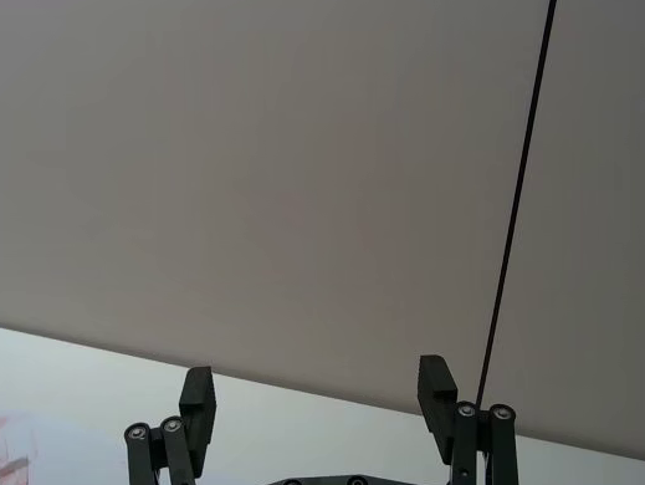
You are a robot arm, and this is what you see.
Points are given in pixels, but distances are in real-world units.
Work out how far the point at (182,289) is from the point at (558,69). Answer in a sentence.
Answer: It comes to 38 centimeters.
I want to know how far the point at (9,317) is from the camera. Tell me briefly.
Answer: Depth: 61 centimeters.
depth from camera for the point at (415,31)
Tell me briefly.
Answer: 35 centimeters, roughly.
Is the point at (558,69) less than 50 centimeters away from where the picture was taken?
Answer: Yes
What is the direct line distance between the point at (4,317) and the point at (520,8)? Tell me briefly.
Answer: approx 66 centimeters
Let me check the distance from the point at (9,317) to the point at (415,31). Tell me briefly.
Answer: Somewhere around 59 centimeters.
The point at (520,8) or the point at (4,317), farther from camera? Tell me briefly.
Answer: The point at (4,317), by depth.
